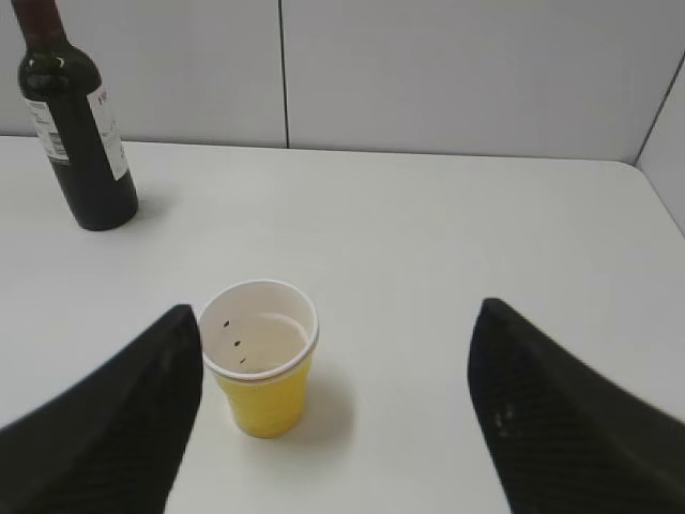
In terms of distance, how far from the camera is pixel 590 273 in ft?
1.404

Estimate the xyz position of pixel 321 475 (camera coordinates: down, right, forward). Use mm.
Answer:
(140, -14, 311)

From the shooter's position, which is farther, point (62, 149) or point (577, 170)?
point (577, 170)

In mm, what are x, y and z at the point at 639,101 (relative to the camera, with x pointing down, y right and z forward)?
(-136, 293, 527)

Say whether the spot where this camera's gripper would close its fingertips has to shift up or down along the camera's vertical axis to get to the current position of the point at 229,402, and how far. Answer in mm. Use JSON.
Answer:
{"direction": "down", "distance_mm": 73}

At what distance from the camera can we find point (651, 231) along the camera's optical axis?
46.4cm

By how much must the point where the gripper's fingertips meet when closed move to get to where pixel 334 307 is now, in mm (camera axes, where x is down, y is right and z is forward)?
(29, -7, 285)

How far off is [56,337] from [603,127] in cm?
53.8

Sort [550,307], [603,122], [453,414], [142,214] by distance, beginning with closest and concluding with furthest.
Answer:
[453,414], [550,307], [142,214], [603,122]

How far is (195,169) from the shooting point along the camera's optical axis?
21.63 inches

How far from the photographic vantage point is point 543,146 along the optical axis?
567 millimetres

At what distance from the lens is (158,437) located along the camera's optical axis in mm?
94

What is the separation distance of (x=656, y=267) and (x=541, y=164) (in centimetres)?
15.8

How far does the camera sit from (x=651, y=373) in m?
0.359

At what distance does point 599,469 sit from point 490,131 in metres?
0.527

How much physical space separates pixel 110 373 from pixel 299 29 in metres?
0.477

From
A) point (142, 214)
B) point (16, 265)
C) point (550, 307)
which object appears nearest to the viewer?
point (550, 307)

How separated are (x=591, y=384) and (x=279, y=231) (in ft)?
1.315

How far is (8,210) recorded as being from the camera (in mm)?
502

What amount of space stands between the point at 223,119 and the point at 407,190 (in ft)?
0.728

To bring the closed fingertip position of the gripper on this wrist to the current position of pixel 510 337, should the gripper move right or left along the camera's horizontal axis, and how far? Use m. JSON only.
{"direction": "right", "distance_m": 0.033}

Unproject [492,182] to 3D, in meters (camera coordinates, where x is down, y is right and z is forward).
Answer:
(-0.054, 0.147, 0.521)

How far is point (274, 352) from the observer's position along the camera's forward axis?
0.338 m

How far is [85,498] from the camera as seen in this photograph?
65 millimetres

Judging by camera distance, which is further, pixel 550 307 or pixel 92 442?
pixel 550 307

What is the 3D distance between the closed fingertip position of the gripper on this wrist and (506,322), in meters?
0.038
